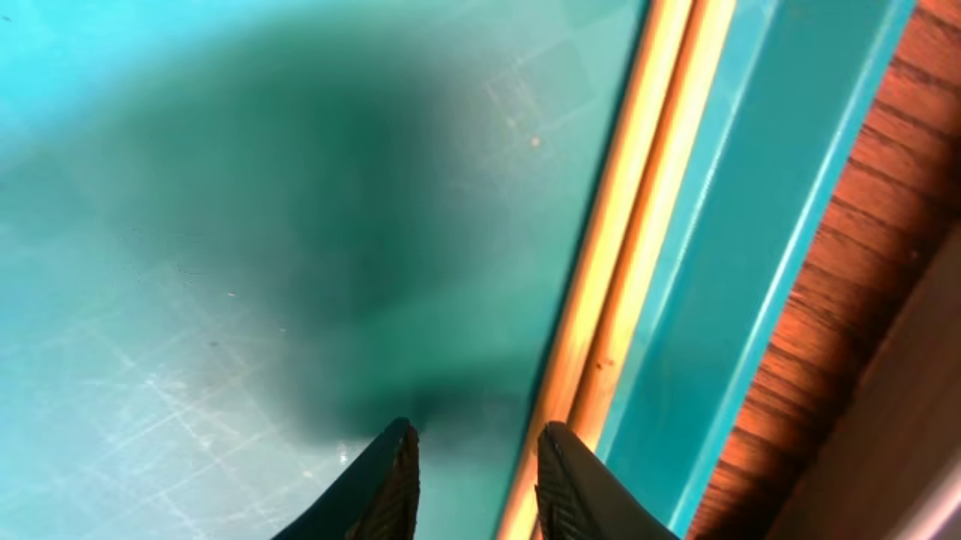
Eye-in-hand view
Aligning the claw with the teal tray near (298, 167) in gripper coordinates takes 33 millimeters to the left and 51 millimeters up.
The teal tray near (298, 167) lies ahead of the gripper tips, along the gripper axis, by 18 millimeters.
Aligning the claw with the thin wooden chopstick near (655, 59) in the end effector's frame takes 34 millimeters to the right and 69 millimeters up.
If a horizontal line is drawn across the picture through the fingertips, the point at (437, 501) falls below it.
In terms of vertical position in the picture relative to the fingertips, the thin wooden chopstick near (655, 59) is further up.
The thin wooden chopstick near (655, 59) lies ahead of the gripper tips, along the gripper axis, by 30 millimeters.
